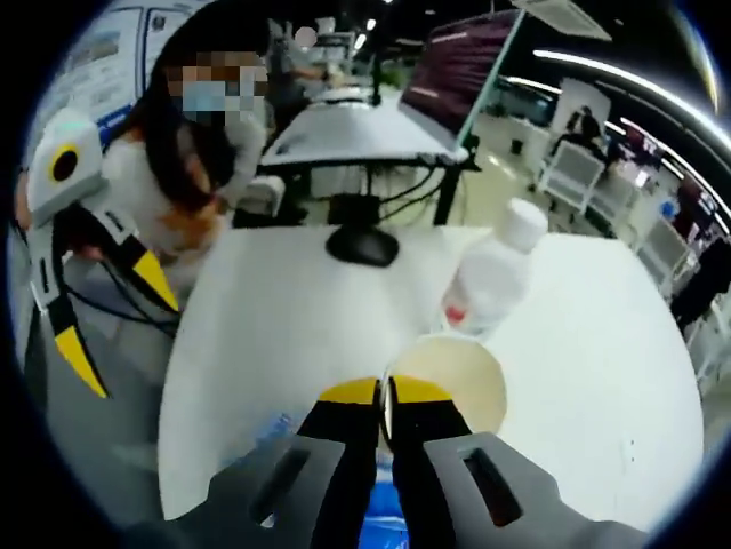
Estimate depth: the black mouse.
12.5 inches
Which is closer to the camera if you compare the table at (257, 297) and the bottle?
the bottle
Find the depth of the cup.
4.5 inches
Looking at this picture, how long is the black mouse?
3.9 inches
